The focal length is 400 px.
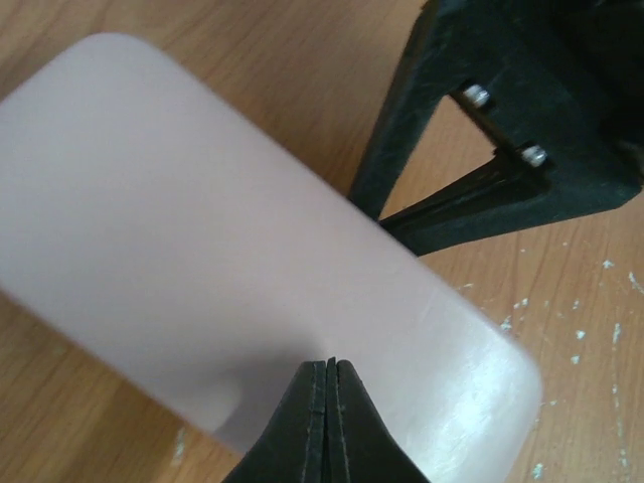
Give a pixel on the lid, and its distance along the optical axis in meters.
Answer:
(201,252), 0.096 meters

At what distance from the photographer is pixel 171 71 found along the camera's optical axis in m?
0.103

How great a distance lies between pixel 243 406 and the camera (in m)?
0.093

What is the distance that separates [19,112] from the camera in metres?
0.091

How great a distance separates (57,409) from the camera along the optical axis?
10.6cm

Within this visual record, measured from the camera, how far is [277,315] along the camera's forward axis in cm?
9.9

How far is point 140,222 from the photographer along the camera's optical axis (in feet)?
0.306

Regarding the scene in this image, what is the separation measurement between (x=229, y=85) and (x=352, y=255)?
0.087 metres

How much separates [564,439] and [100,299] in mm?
181

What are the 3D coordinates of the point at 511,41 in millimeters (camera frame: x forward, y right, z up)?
(81, 40, 42)

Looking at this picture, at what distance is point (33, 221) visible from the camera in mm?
87

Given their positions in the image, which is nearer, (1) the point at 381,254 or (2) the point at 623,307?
(1) the point at 381,254

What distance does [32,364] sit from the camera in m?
0.106

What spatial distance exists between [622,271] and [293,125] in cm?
18.4

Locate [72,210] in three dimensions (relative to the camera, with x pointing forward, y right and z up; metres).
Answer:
(0.089, -0.056, 0.007)

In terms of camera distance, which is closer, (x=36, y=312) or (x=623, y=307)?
(x=36, y=312)

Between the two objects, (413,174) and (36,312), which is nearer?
(36,312)
